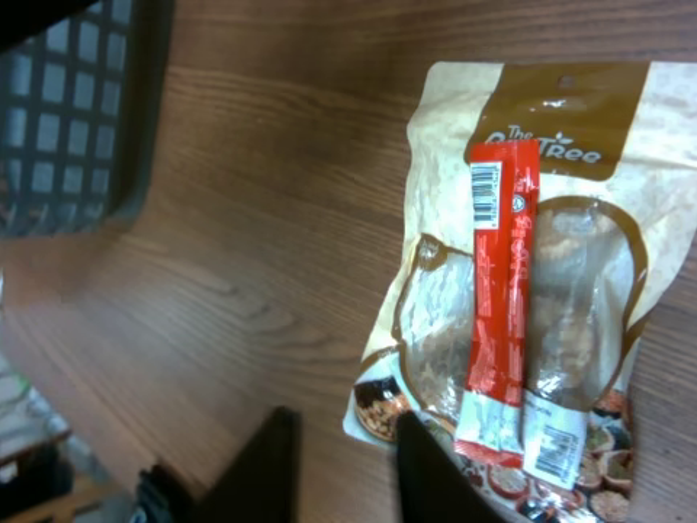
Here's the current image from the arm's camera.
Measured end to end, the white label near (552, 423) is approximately 37mm.
